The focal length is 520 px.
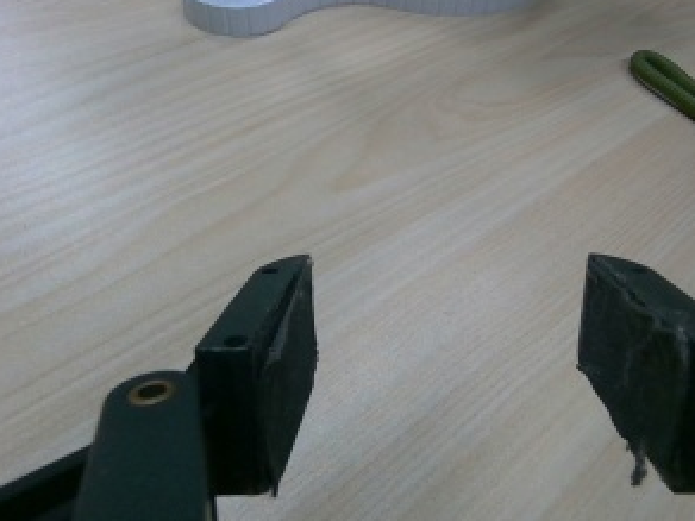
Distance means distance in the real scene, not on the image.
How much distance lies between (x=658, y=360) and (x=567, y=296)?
11.5 centimetres

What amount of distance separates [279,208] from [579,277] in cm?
11.7

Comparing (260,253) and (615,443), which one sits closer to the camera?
(615,443)

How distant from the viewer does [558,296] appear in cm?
18.1

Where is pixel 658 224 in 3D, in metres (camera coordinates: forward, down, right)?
(0.204, -0.015, 0.131)

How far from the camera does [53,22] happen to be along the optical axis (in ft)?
0.895

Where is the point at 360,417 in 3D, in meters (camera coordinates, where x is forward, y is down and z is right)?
(0.153, 0.046, 0.004)

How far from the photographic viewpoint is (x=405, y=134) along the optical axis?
9.13 inches

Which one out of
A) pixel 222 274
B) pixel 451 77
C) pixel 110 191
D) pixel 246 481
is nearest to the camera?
pixel 246 481

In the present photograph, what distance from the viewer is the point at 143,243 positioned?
0.625ft

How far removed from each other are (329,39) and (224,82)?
0.212 feet

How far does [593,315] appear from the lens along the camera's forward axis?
9.3 cm

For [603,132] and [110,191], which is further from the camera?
[603,132]

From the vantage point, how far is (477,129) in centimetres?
23.6

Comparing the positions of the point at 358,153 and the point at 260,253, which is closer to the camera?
the point at 260,253

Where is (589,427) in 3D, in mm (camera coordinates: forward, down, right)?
(152, 51, 74)

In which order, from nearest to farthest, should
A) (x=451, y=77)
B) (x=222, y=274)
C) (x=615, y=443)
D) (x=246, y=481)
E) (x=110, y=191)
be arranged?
(x=246, y=481)
(x=615, y=443)
(x=222, y=274)
(x=110, y=191)
(x=451, y=77)

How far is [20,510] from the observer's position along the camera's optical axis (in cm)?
6.6

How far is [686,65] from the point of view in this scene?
28.0cm

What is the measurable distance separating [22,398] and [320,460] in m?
0.085

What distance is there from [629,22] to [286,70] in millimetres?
222

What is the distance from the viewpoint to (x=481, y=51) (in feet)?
0.908

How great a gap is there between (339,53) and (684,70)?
0.653 ft
